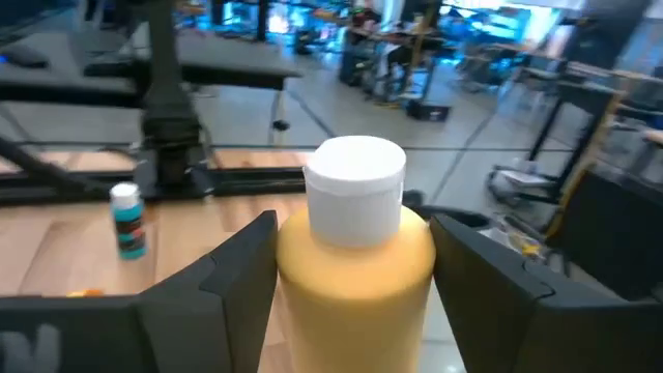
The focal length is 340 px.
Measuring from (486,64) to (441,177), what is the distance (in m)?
3.165

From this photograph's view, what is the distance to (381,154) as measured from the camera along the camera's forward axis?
9.0cm

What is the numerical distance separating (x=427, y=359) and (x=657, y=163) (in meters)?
2.813

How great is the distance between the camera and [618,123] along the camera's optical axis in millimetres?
2370

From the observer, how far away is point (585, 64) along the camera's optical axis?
7.190ft

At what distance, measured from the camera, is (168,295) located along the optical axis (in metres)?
0.055

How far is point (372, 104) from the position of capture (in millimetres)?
4760

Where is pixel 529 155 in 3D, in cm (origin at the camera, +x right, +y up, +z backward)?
(183.5, 29.2, -303.1)

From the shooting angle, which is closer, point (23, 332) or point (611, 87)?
point (23, 332)

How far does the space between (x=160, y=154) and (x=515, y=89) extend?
597.0cm

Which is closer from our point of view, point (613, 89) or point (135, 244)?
point (135, 244)

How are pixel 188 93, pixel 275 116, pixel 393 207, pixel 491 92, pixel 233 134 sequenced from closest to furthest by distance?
pixel 393 207
pixel 188 93
pixel 275 116
pixel 233 134
pixel 491 92

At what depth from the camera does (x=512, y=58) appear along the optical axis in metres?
4.951

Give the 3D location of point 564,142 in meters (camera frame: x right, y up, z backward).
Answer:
(2.679, 0.517, -3.773)

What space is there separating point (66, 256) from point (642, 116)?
307.5cm

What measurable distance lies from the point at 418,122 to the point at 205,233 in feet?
13.565

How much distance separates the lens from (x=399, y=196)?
0.291ft

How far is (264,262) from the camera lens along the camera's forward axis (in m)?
0.081

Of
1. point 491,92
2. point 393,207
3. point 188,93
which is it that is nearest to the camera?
point 393,207

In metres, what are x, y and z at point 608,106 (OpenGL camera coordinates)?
(1.733, 0.506, -2.048)

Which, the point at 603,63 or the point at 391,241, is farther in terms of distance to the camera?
the point at 603,63

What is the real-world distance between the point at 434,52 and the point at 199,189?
4.733 metres

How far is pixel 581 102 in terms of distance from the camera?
88.43 inches
